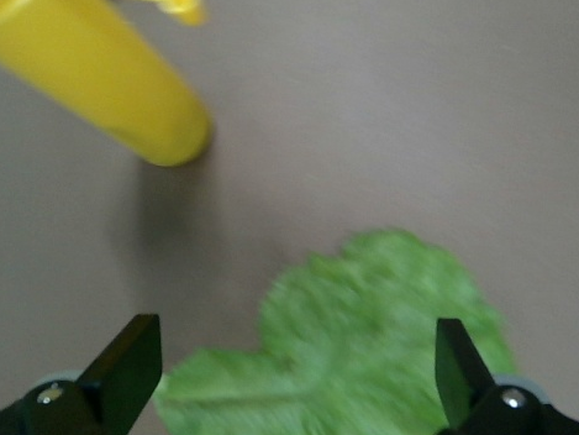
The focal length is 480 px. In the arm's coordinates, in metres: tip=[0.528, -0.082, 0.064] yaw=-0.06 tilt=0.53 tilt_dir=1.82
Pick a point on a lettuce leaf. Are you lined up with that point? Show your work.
Lettuce leaf: at (340, 377)
Where the gripper would land: (330, 332)
Offset right in the image ≈ 0.004 m
Offset up in the image ≈ -0.019 m
Image right, in the arm's axes = (cos(yaw), sin(yaw)) = (cos(-0.06), sin(-0.06)) = (0.998, -0.060)
Image up, in the arm's axes = (-sin(yaw), cos(yaw)) = (0.060, 0.998)
Move = offset right * image right + offset up * image up = 0.004 * (0.998, -0.060) + (-0.019) * (0.060, 0.998) = (0.003, -0.019) m
Target = tip + move = (0.528, -0.082) + (0.003, -0.019) = (0.531, -0.101) m
Length of the move = sqrt(0.003^2 + (-0.019)^2) = 0.019 m
Lined up (within 0.02 m)? 0.019 < 0.02, so yes
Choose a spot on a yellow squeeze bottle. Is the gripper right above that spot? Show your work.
Yellow squeeze bottle: at (14, 0)
Where the gripper would land: (330, 332)
Offset right in the image ≈ -0.082 m
Offset up in the image ≈ 0.100 m
Image right, in the arm's axes = (cos(yaw), sin(yaw)) = (cos(-0.06), sin(-0.06)) = (0.998, -0.060)
Image up, in the arm's axes = (-sin(yaw), cos(yaw)) = (0.060, 0.998)
Move = offset right * image right + offset up * image up = -0.082 * (0.998, -0.060) + 0.100 * (0.060, 0.998) = (-0.076, 0.105) m
Target = tip + move = (0.528, -0.082) + (-0.076, 0.105) = (0.452, 0.023) m
Length of the move = sqrt((-0.076)^2 + 0.105^2) = 0.130 m
Lined up (within 0.02 m)? 0.130 >= 0.02, so no
